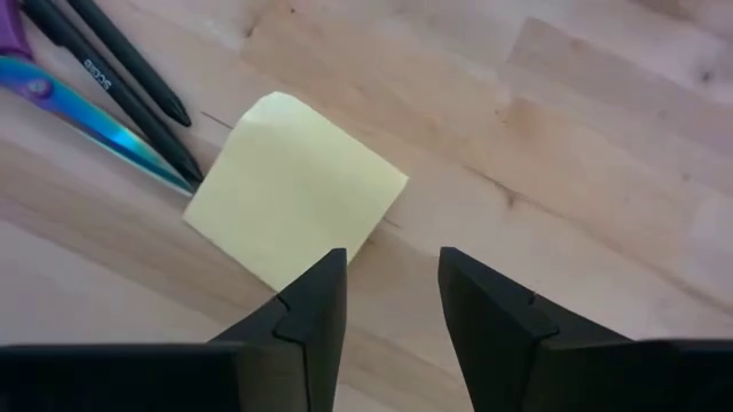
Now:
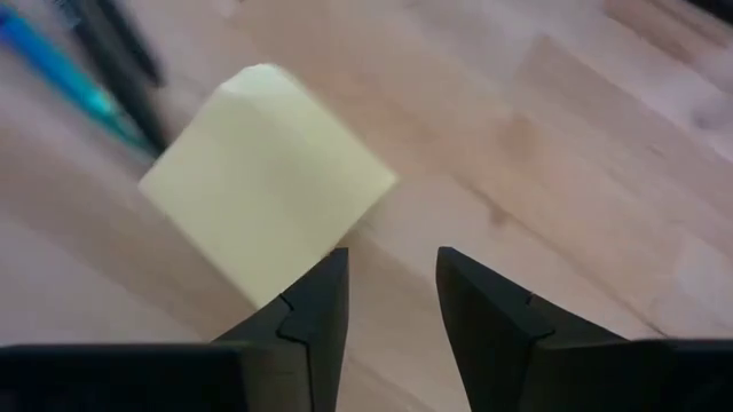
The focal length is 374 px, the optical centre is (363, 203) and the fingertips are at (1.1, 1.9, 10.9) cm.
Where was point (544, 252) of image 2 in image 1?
[558, 226]
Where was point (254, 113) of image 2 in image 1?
[275, 137]
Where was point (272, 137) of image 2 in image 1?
[293, 157]
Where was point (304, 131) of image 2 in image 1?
[320, 147]
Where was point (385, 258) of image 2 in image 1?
[406, 248]
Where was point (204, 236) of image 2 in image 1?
[244, 253]
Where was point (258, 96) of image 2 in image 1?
[276, 123]
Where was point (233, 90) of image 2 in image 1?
[253, 120]
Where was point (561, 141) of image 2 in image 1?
[564, 118]
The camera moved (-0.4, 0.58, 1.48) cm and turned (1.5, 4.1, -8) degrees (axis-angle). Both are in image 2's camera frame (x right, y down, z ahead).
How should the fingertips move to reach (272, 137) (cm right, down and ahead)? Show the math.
Same point in image 1: (293, 157)
Lens distortion: small
With the camera's turn undone = (293, 157) rotated by (-1.5, -4.1, 8) degrees = (272, 155)
Shift in y = 155 - 137 = 18 px
Pixels from centre = 155 - 203 = -48 px
Depth = (focal length · move down - pixels from centre · move ahead) / shift = (374 · 0.58 - (-48) · 1.48) / 18 = (216.92 - (-71.04)) / 18 = 287.96 / 18 = 16.0 cm
Right of the camera = (x - centre x) · depth / focal length = (272 - 363) · 16.0 / 374 = -3.9 cm
Down from the camera = (y - centre y) · depth / focal length = (137 - 203) · 16.0 / 374 = -2.8 cm
From the fingertips = (right, down, depth) - fingertips = (-3.9, -2.8, 16.0) - (1.1, 1.9, 10.9) = (-5.0, -4.7, 5.1) cm
Between the fingers? no
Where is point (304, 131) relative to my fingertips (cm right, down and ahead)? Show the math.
Same point in image 1: (320, 147)
Lens distortion: small
With the camera's turn undone = (320, 147) rotated by (-1.5, -4.1, 8) degrees = (301, 149)
Shift in y = 149 - 131 = 18 px
Pixels from centre = 149 - 203 = -54 px
Depth = (focal length · move down - pixels from centre · move ahead) / shift = (374 · 0.58 - (-54) · 1.48) / 18 = (216.92 - (-79.92)) / 18 = 296.84 / 18 = 16.5 cm
Right of the camera = (x - centre x) · depth / focal length = (304 - 363) · 16.5 / 374 = -2.6 cm
Down from the camera = (y - centre y) · depth / focal length = (131 - 203) · 16.5 / 374 = -3.2 cm
From the fingertips = (right, down, depth) - fingertips = (-2.6, -3.2, 16.5) - (1.1, 1.9, 10.9) = (-3.7, -5.1, 5.6) cm
Between the fingers? no
